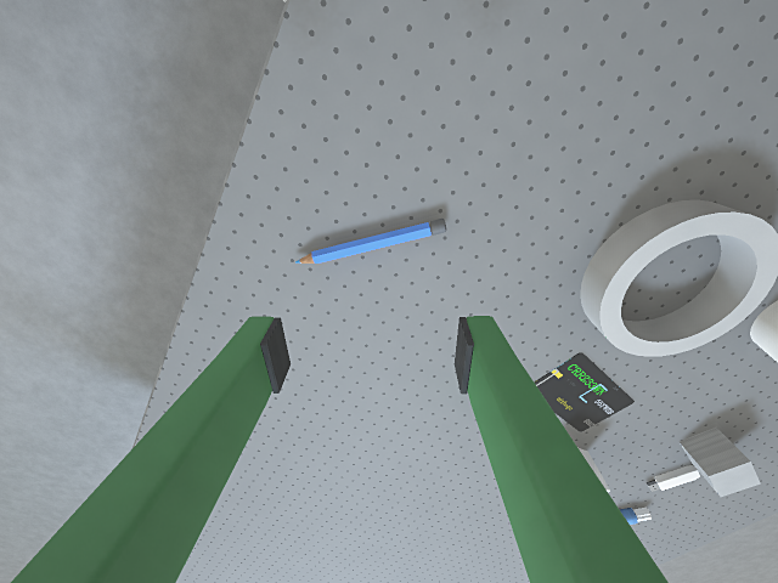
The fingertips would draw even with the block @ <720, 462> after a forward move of eighty-four millimetres.
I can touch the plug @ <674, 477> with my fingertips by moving two hundred ninety-three millimetres right, two hundred fifty-three millimetres down and one hundred four millimetres forward.
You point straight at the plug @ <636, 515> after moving two hundred seventy-nine millimetres right and three hundred twenty-two millimetres down.
